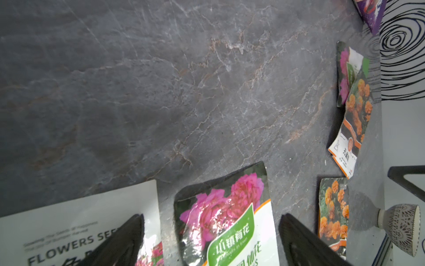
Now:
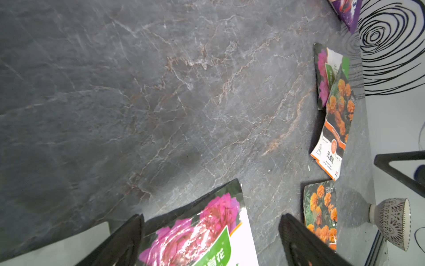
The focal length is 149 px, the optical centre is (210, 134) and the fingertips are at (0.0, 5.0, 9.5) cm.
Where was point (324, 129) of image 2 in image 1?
[342, 126]
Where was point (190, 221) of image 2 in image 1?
[223, 192]
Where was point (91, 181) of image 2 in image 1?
[145, 142]
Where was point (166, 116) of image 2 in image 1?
[207, 93]
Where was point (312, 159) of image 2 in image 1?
[329, 155]
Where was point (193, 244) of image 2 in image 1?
[224, 214]
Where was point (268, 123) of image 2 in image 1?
[292, 113]
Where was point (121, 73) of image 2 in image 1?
[174, 48]
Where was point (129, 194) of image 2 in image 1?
[174, 159]
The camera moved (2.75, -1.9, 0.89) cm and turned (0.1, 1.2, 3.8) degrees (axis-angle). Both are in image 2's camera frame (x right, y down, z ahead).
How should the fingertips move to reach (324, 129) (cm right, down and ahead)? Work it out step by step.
Same point in image 1: (342, 126)
Lens distortion: small
With the camera's turn undone = (342, 126) rotated by (-0.1, -1.2, -3.8) degrees = (336, 118)
Parallax in x = 336 - 324 = 12 px
Pixels from centre = 336 - 210 = 126 px
Depth = (focal length * move right - pixels from centre * move ahead) / parallax = (149 * 2.75 - 126 * 0.89) / 12 = (409.75 - 112.14) / 12 = 297.61 / 12 = 24.8 cm
Right of the camera = (x - centre x) * depth / focal length = (324 - 210) * 24.8 / 149 = 19.0 cm
Down from the camera = (y - centre y) * depth / focal length = (129 - 134) * 24.8 / 149 = -0.8 cm
Offset = (right, down, depth) - fingertips = (19.0, -0.8, 24.8) - (0.0, 5.0, 9.5) = (19.0, -5.8, 15.3) cm
If I closed now, would that point be between the fingertips? no
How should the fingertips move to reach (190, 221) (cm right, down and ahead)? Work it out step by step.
Same point in image 1: (223, 192)
Lens distortion: small
With the camera's turn undone = (223, 192) rotated by (-0.1, -1.2, -3.8) degrees = (224, 191)
Parallax in x = 224 - 190 = 34 px
Pixels from centre = 224 - 210 = 14 px
Depth = (focal length * move right - pixels from centre * move ahead) / parallax = (149 * 2.75 - 14 * 0.89) / 34 = (409.75 - 12.46) / 34 = 397.29 / 34 = 11.7 cm
Right of the camera ~ -1.6 cm
Down from the camera ~ 6.4 cm
Offset = (right, down, depth) - fingertips = (-1.6, 6.4, 11.7) - (0.0, 5.0, 9.5) = (-1.6, 1.4, 2.2) cm
If I closed now, would that point be between the fingertips? no
